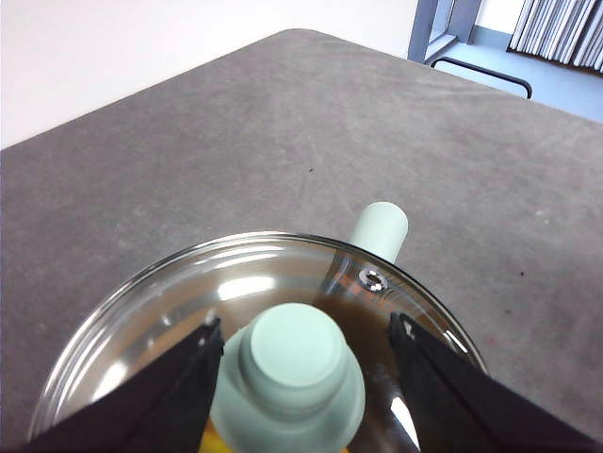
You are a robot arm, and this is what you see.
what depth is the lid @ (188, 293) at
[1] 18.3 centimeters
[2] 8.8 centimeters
[1] 18.3 centimeters

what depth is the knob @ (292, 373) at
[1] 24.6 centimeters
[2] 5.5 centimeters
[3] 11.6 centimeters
[3] 11.6 centimeters

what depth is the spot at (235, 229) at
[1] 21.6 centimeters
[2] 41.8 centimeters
[2] 41.8 centimeters

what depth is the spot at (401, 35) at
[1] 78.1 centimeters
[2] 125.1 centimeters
[2] 125.1 centimeters

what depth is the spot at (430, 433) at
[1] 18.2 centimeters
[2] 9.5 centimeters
[2] 9.5 centimeters

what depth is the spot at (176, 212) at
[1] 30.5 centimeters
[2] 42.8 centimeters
[2] 42.8 centimeters

